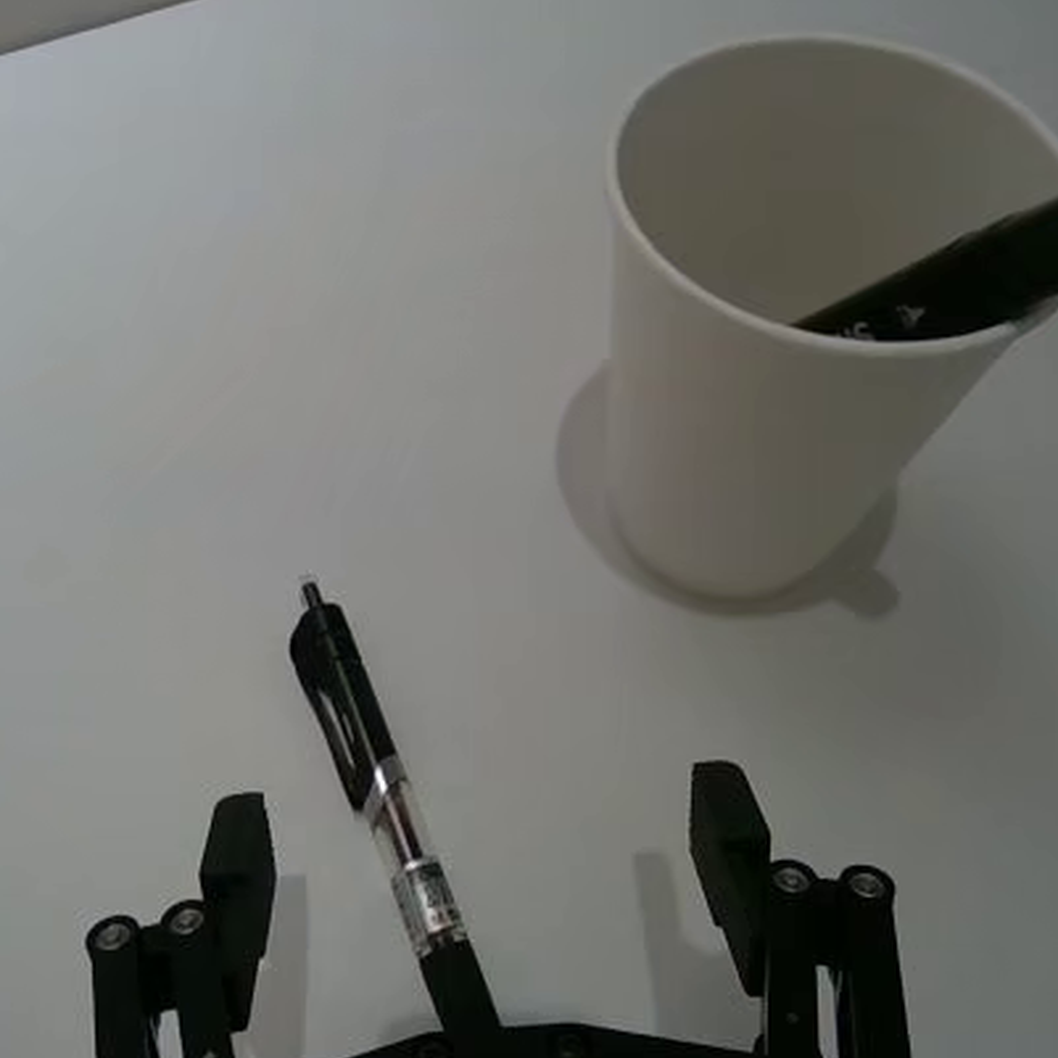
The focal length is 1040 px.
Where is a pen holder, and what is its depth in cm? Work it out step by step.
Position in the image: (787, 170)
Endpoints: (839, 538), (845, 39)
Apparent size = √((845 − 839)² + (538 − 39)²) = 499 px
True size ≈ 10.6 cm
Depth = focal length × true size / apparent size = 1040 × 10.6 / 499 = 22.1 cm
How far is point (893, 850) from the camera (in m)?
0.234
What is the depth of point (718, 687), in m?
0.256
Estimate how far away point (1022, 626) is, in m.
0.265
